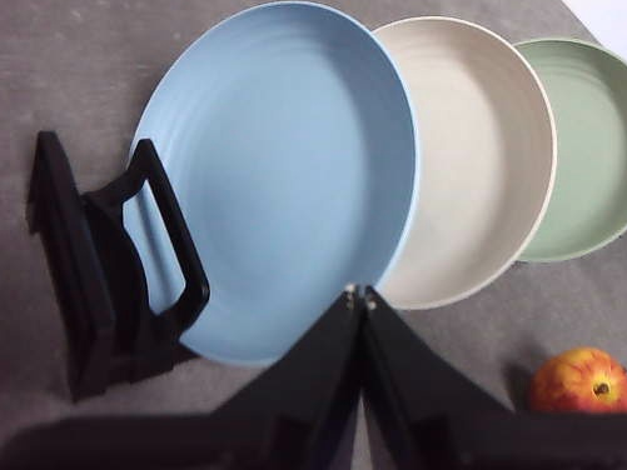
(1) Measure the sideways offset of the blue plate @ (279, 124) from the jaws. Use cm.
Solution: 4.9 cm to the left
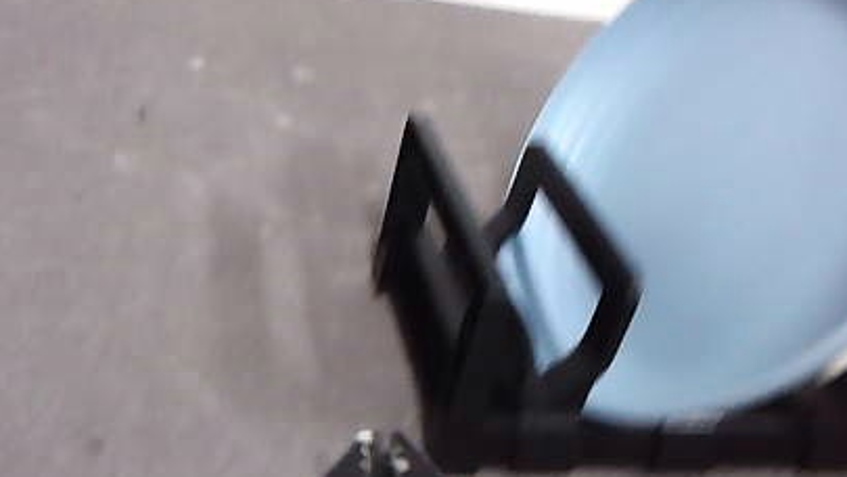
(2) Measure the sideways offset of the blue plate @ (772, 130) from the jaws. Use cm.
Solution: 14.6 cm to the right
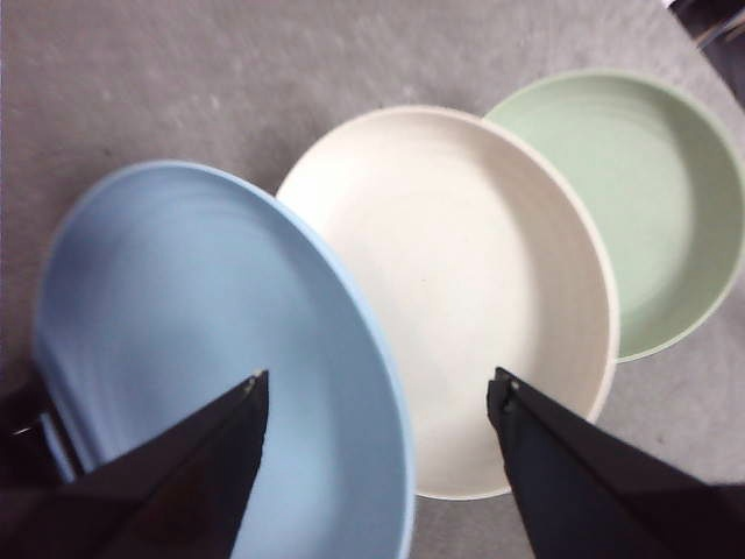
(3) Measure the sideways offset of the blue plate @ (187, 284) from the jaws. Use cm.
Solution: 8.5 cm to the left
